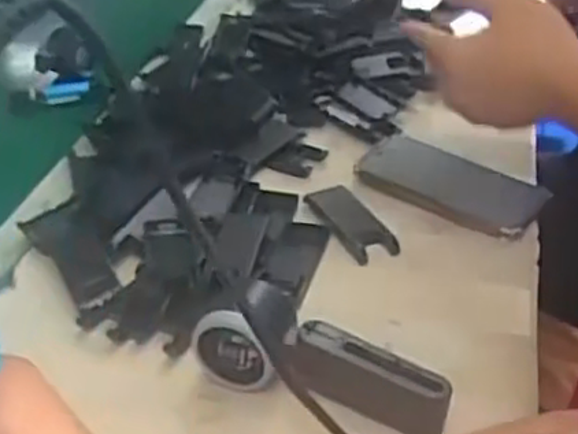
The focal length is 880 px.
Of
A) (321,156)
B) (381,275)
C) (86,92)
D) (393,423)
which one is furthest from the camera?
(86,92)

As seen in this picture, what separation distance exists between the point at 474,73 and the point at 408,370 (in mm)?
247

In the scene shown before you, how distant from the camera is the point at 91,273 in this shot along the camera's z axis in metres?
0.68

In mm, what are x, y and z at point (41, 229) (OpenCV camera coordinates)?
(-211, 11, 743)

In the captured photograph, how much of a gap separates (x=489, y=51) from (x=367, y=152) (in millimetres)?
207

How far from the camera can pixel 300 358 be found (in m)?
0.57

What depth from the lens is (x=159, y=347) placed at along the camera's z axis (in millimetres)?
620

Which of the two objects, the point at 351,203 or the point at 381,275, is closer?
the point at 381,275

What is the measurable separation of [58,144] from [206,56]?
20.0 cm

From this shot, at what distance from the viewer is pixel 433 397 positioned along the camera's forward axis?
538 mm

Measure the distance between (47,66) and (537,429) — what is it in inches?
30.32

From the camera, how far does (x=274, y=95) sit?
0.92m

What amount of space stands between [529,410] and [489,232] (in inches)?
7.91

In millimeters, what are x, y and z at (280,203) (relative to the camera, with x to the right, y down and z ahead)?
(-8, -12, 781)

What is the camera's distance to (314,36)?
3.454 feet

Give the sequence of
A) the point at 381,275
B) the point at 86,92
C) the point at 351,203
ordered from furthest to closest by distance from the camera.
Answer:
the point at 86,92 → the point at 351,203 → the point at 381,275

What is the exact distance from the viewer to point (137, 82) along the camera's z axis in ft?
3.30

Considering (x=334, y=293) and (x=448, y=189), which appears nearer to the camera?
(x=334, y=293)

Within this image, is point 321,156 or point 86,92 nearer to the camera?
point 321,156

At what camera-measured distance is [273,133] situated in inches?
35.11

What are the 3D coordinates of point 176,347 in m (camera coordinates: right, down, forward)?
(-0.080, 0.092, 0.620)

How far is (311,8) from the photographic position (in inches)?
44.48

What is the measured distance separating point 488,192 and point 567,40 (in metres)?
0.19
